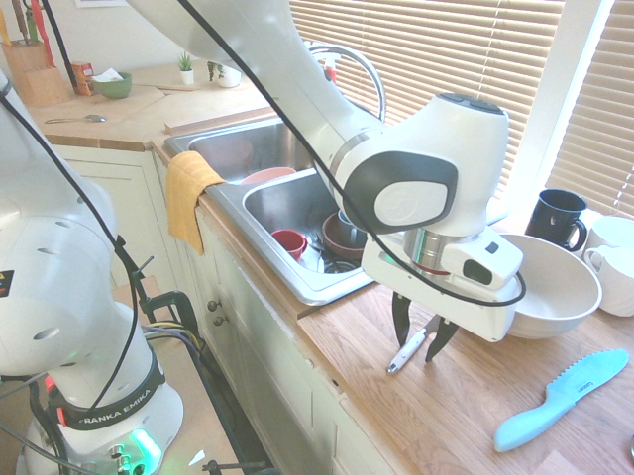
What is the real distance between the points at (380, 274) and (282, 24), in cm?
32.3
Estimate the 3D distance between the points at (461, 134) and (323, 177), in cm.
14.4
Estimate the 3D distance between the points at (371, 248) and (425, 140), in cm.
19.7
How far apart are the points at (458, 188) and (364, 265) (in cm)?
19.9
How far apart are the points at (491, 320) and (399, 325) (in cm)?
14.2
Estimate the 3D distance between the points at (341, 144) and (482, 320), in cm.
25.0
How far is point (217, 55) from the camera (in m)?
0.289
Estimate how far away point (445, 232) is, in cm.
40.4
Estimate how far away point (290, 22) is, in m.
0.341
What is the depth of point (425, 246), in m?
0.423
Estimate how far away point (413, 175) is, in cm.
33.7
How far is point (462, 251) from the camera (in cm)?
40.5
